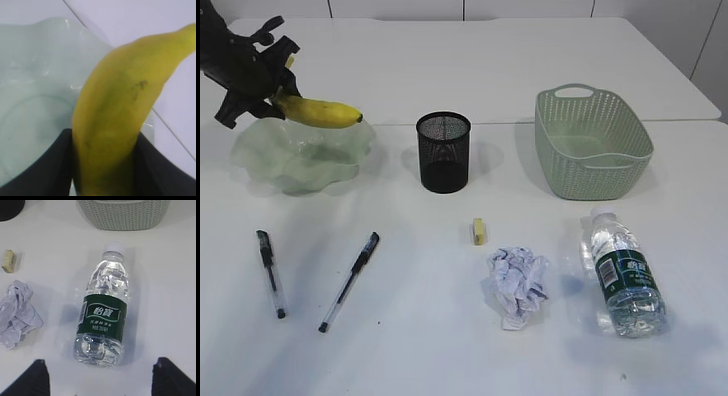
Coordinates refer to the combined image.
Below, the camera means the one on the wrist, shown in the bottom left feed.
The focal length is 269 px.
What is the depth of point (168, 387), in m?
0.095
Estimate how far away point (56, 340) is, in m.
0.393
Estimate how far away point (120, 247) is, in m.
0.393
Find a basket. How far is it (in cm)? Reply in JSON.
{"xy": [125, 210], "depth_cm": 38.9}
